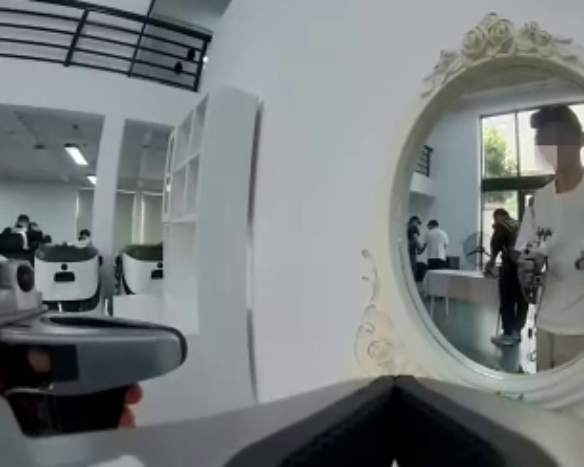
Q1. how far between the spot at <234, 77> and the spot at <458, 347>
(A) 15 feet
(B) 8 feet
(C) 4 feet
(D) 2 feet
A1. B

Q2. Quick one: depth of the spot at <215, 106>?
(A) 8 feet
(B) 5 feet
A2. B

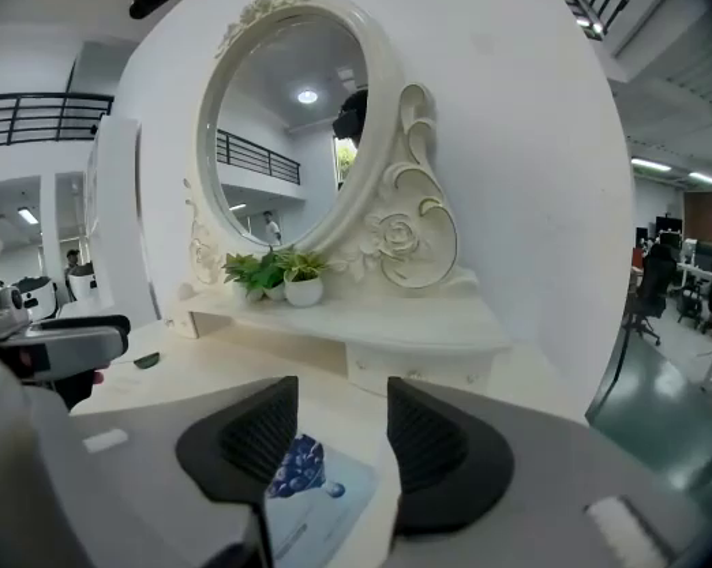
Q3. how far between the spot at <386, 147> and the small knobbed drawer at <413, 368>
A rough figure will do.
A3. 1 foot

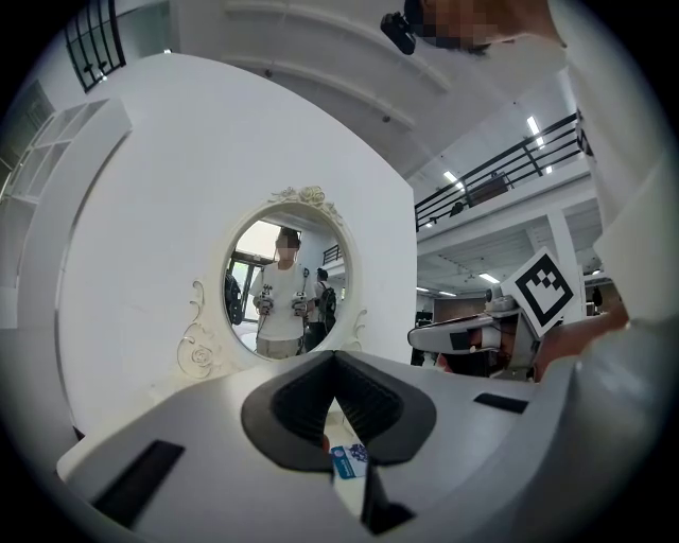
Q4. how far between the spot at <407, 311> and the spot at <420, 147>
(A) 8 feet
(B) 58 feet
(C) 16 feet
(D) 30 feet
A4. C

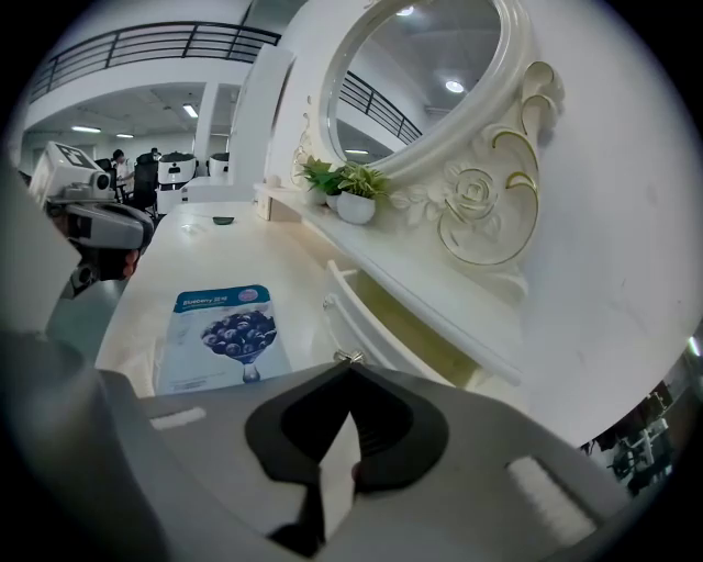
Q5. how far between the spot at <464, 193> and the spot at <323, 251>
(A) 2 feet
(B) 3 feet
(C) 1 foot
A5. C

